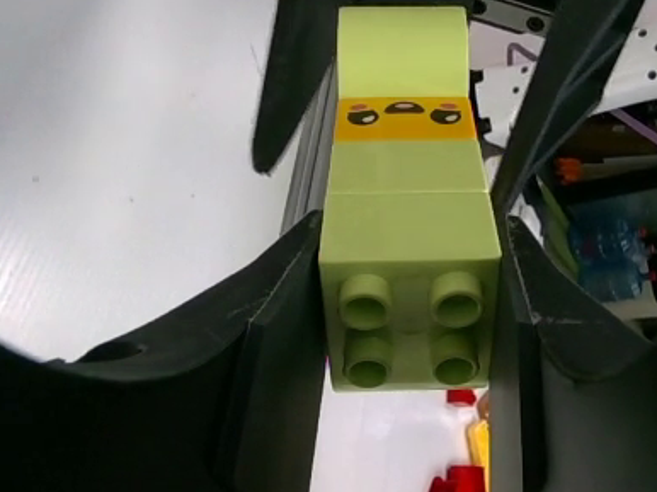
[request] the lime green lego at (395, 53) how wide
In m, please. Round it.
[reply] 0.03
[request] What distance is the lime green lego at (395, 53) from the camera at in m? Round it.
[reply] 0.16
